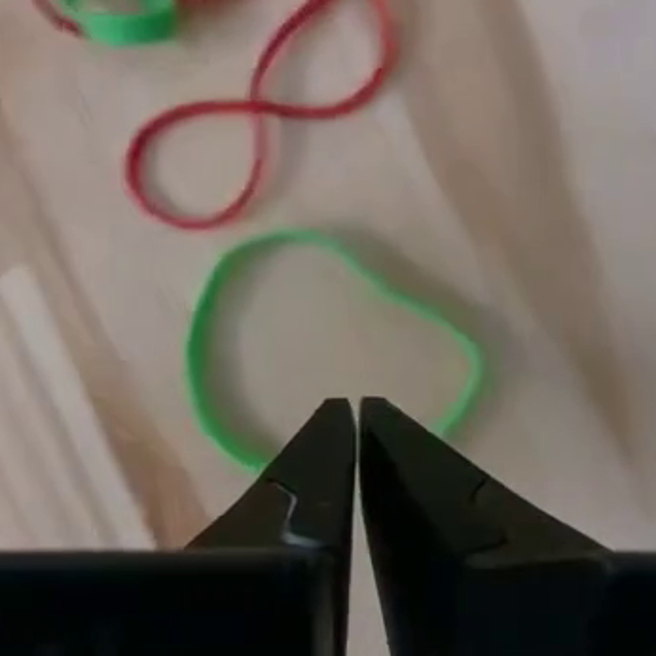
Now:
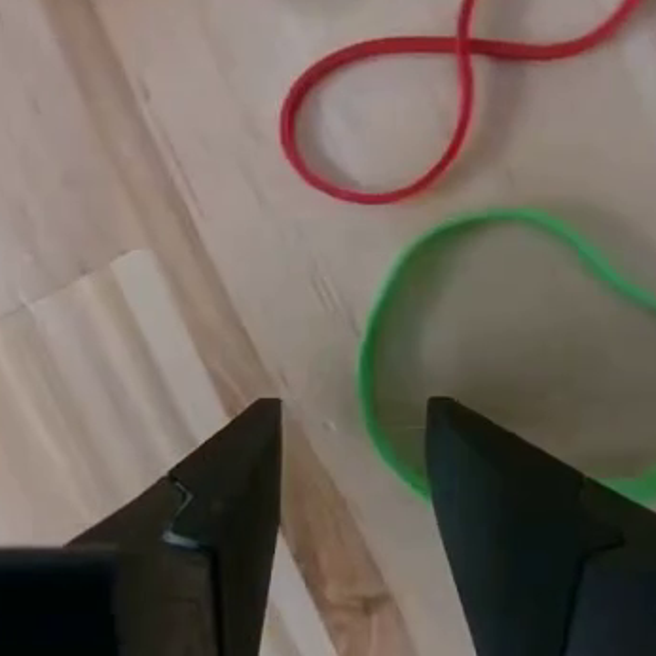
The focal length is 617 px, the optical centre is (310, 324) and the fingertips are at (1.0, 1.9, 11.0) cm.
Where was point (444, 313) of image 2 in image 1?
[252, 314]
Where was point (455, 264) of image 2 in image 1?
[260, 275]
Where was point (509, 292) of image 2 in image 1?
[300, 297]
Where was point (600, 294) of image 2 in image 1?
[368, 298]
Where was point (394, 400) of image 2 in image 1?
[218, 385]
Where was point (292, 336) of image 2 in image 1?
[138, 335]
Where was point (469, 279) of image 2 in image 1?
[269, 286]
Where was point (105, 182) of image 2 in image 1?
out of view
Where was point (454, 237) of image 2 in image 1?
[257, 253]
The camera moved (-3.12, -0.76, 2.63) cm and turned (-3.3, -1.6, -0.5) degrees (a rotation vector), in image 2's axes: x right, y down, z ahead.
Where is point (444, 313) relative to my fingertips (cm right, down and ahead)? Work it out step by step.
In image 1: (252, 314)
Lens distortion: small
With the camera's turn undone = (252, 314) rotated by (3.3, 1.6, 0.5) degrees = (269, 278)
Parallax in x = 269 − 444 = -175 px
Pixels from centre = 269 − 310 = -41 px
Depth = (focal length × move right − pixels from centre × move ahead) / parallax = (617 × (-3.12) − (-41) × 2.63) / (-175) = (-1925.04 − (-107.83)) / (-175) = -1817.21 / (-175) = 10.4 cm
Right of the camera = (x − centre x) × depth / focal length = (444 − 310) × 10.4 / 617 = 2.3 cm
Down from the camera = (y − centre y) × depth / focal length = (313 − 324) × 10.4 / 617 = -0.2 cm
From the fingertips = (right, down, depth) − fingertips = (2.3, -0.2, 10.4) − (1.0, 1.9, 11.0) = (1.3, -2.1, -0.6) cm
Between the fingers? no
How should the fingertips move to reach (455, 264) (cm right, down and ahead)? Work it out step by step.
In image 1: (260, 275)
Lens distortion: small
With the camera's turn undone = (260, 275) rotated by (3.3, 1.6, 0.5) degrees = (278, 239)
Parallax in x = 278 − 455 = -177 px
Pixels from centre = 278 − 310 = -32 px
Depth = (focal length × move right − pixels from centre × move ahead) / parallax = (617 × (-3.12) − (-32) × 2.63) / (-177) = (-1925.04 − (-84.16)) / (-177) = -1840.88 / (-177) = 10.4 cm
Right of the camera = (x − centre x) × depth / focal length = (455 − 310) × 10.4 / 617 = 2.4 cm
Down from the camera = (y − centre y) × depth / focal length = (264 − 324) × 10.4 / 617 = -1.0 cm
From the fingertips = (right, down, depth) − fingertips = (2.4, -1.0, 10.4) − (1.0, 1.9, 11.0) = (1.4, -2.9, -0.6) cm
Between the fingers? no
